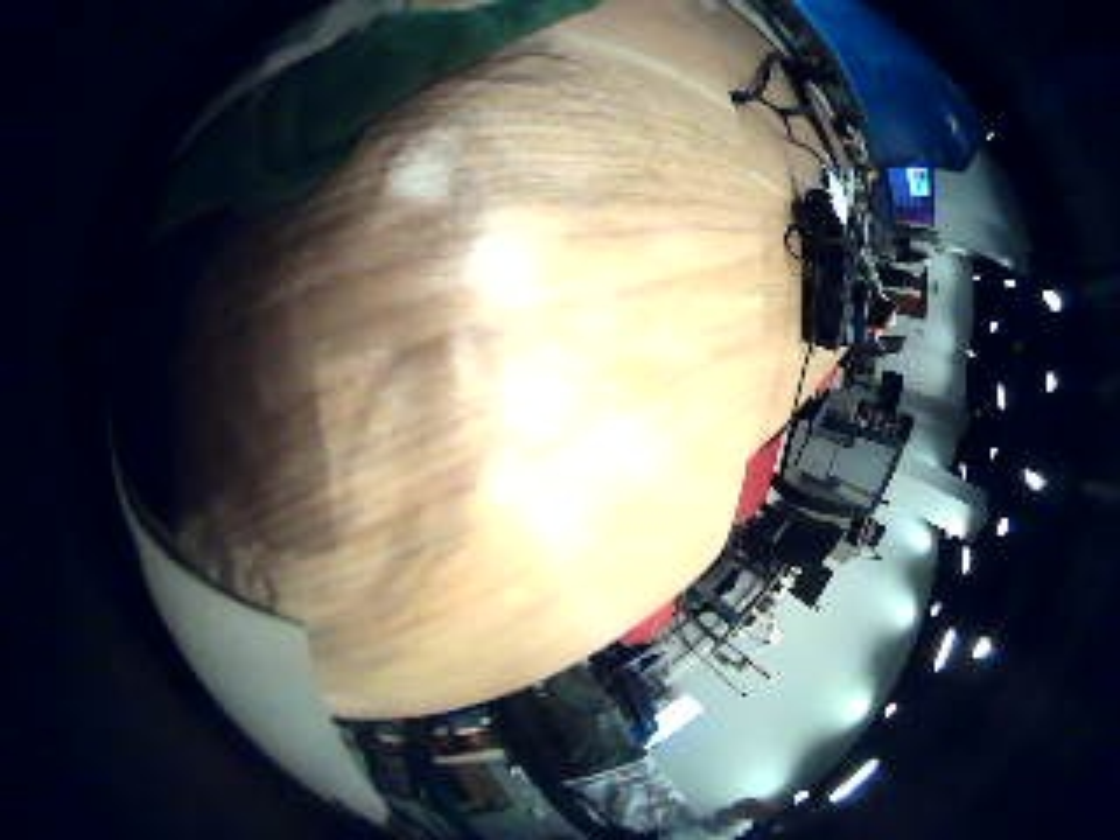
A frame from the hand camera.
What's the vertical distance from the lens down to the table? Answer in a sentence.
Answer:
The lens's height over the table is 0.063 metres.
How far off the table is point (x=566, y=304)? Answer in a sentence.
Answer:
Point (x=566, y=304) is 0.000 metres above the table.
